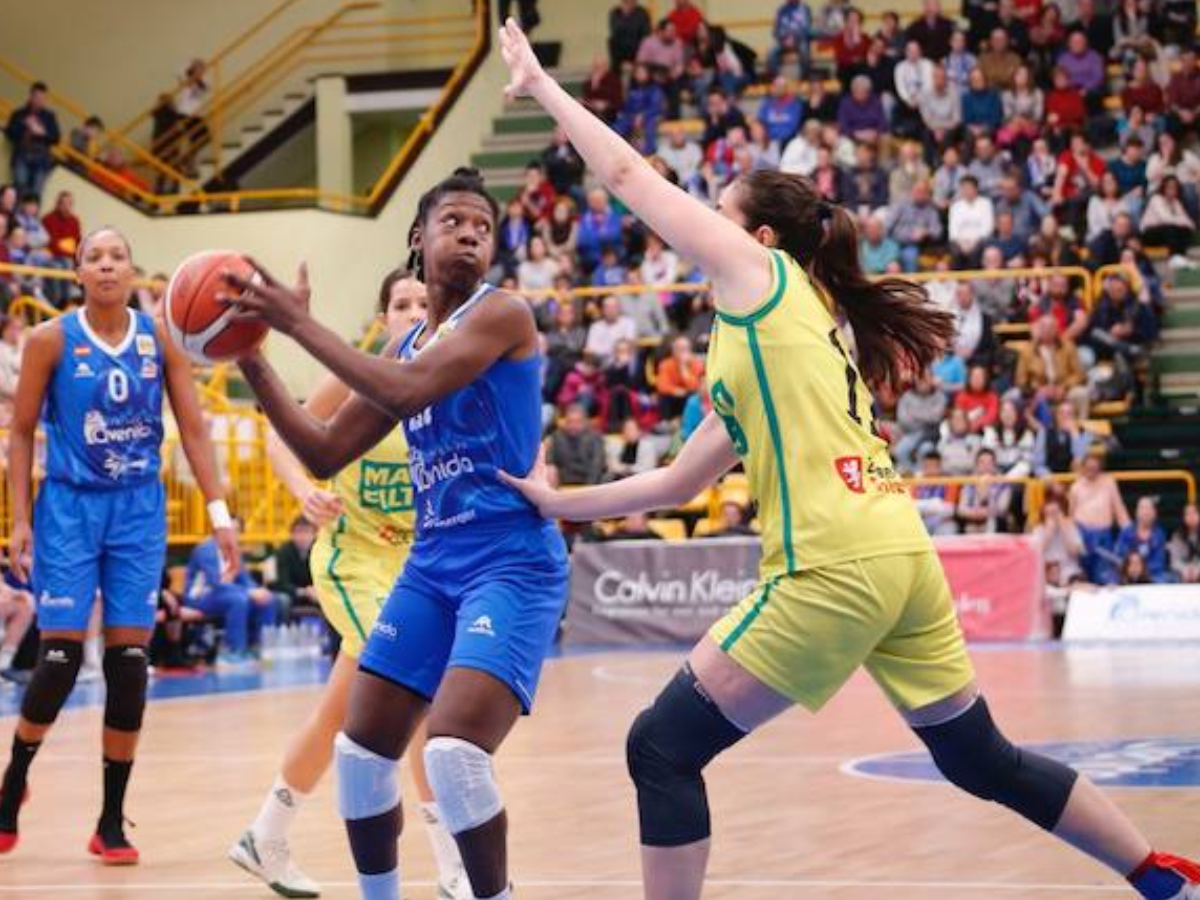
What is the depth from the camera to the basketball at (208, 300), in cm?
486.3
